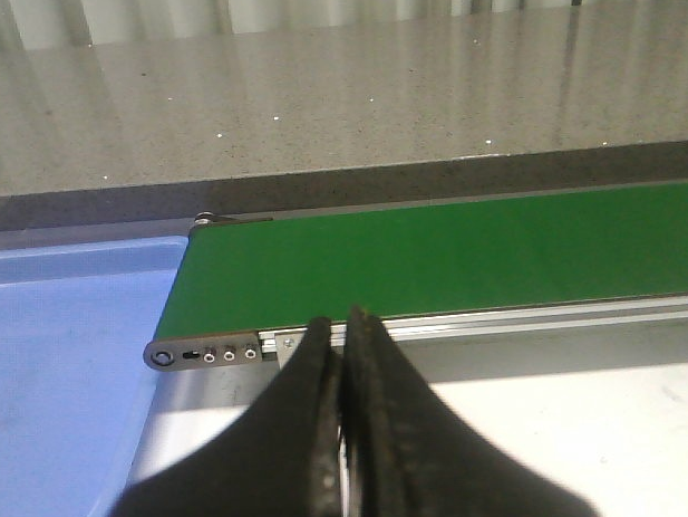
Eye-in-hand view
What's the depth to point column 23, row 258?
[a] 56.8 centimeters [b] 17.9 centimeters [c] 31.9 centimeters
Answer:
a
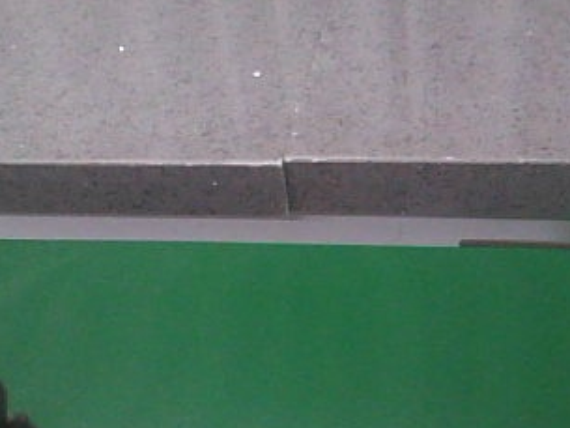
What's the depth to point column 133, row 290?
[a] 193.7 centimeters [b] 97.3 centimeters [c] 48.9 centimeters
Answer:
c
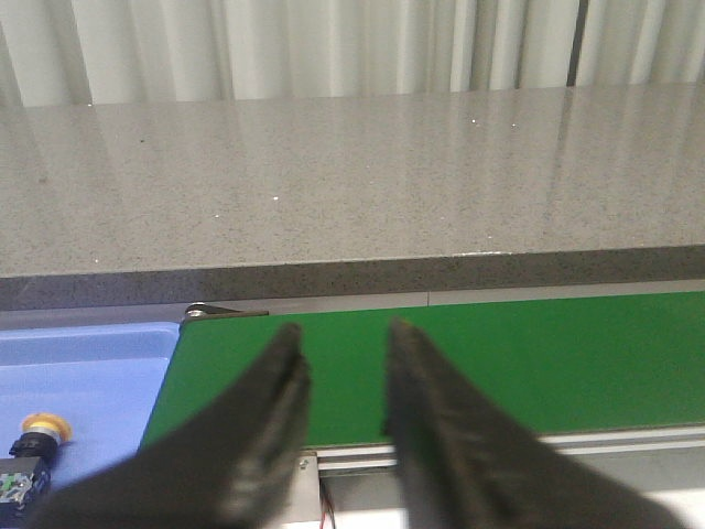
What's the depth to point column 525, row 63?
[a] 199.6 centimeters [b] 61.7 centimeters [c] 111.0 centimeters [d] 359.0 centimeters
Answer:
c
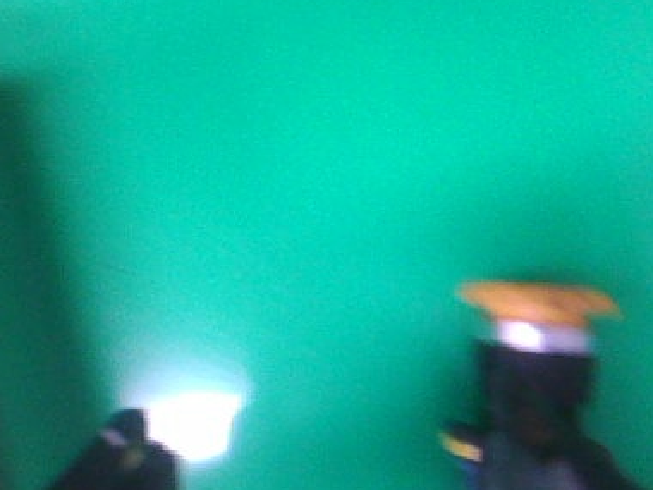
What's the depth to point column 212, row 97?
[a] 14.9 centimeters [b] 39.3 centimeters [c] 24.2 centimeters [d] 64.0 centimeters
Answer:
c
